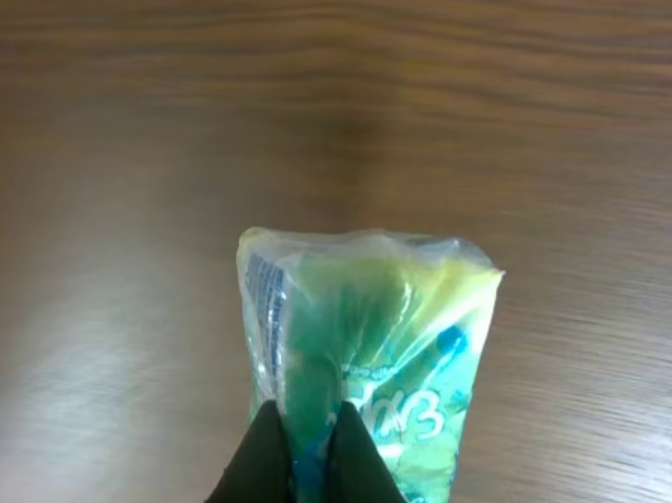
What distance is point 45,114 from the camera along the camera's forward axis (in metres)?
0.16

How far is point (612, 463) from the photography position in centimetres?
16.0

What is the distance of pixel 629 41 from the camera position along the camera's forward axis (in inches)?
5.02

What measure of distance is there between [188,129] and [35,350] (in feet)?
0.39

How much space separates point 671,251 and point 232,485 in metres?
0.14

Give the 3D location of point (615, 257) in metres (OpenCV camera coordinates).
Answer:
(0.079, 0.002, 0.142)

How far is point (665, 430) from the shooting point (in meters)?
0.15

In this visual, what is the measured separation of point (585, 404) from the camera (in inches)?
6.15

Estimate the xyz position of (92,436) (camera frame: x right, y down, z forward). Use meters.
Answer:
(-0.104, 0.079, 0.201)

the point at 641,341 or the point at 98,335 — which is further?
the point at 98,335

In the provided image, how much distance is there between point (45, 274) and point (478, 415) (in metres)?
0.17

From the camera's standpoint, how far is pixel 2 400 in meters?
0.21

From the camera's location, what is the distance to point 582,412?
0.515 ft

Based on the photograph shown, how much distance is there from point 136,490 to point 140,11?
0.621 ft

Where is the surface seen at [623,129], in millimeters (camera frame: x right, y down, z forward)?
(76, -32, 133)

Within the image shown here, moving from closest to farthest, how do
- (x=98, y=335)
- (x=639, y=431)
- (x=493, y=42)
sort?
1. (x=493, y=42)
2. (x=639, y=431)
3. (x=98, y=335)

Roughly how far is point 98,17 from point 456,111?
0.383 feet

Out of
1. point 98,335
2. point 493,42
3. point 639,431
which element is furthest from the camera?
point 98,335

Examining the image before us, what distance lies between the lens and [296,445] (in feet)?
0.26

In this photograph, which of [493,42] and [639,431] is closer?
[493,42]

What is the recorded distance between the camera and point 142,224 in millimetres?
169

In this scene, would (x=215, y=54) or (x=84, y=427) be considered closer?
(x=215, y=54)

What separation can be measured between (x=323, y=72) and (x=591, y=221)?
87mm
